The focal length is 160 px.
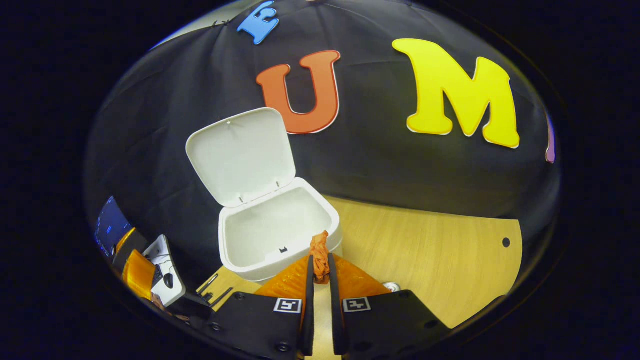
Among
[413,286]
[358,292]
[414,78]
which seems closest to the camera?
[358,292]

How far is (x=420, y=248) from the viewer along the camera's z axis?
1.526ft

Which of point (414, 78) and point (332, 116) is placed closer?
point (414, 78)

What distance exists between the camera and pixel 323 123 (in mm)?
455

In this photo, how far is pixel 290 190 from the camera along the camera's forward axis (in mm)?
360

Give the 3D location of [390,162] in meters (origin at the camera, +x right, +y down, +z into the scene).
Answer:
(0.200, -0.077, 0.435)

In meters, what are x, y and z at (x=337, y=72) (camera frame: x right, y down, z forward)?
(0.041, -0.345, 0.328)

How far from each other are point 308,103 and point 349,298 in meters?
0.512

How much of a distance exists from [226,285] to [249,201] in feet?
1.397

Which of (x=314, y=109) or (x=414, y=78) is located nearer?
(x=414, y=78)

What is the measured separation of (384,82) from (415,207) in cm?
47.4

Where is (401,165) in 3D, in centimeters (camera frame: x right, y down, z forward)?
(23.3, -6.5, 42.4)

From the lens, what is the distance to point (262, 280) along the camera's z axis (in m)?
0.197

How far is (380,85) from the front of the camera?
30.7cm

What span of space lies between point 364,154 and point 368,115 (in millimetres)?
134

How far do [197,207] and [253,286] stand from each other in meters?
0.516

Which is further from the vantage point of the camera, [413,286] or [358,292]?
[413,286]

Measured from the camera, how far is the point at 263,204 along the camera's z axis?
1.134 ft

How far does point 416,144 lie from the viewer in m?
0.364

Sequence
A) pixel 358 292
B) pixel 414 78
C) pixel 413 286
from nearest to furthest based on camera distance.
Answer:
pixel 358 292, pixel 414 78, pixel 413 286

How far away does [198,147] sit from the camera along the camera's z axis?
0.226 m

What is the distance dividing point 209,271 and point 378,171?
4.091 feet

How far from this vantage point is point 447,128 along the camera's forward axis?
283 mm
